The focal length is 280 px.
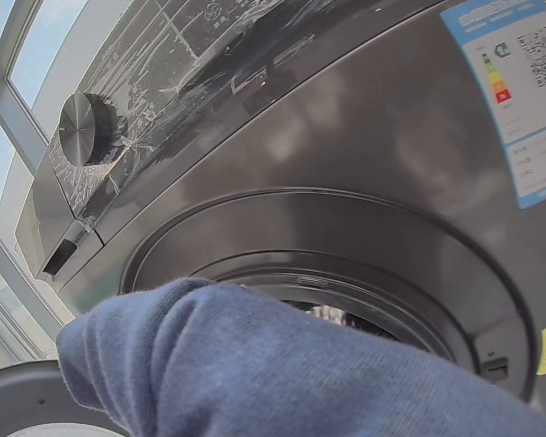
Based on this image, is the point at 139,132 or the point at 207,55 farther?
the point at 139,132

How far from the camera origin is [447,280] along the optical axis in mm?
171

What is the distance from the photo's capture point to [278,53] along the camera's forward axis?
14.2 centimetres

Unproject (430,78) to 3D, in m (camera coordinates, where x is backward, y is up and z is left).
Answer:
(-0.130, 0.072, -0.081)

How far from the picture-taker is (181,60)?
15.0 centimetres

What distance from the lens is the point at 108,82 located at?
0.173 m

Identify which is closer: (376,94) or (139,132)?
(376,94)

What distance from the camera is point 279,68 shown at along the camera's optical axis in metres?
0.146

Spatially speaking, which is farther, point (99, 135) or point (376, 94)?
point (99, 135)

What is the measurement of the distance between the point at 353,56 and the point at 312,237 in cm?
11.0

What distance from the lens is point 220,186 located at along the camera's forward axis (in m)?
0.185

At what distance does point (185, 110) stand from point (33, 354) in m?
3.764

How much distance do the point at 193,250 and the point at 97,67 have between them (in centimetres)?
16.7

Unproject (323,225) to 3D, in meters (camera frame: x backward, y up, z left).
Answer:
(-0.182, -0.004, -0.033)

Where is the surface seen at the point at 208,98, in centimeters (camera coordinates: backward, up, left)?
(-15.8, 7.3, 3.5)

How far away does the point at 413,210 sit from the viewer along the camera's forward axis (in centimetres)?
15.9

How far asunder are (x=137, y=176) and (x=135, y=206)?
1.15 inches

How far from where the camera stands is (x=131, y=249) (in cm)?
23.2

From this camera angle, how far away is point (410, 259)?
17.5 cm

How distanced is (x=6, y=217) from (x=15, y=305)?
137.2 centimetres

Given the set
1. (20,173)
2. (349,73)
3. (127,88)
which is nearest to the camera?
(349,73)

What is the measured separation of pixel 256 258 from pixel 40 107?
5.313 ft

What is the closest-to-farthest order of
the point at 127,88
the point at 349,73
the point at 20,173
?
the point at 349,73, the point at 127,88, the point at 20,173
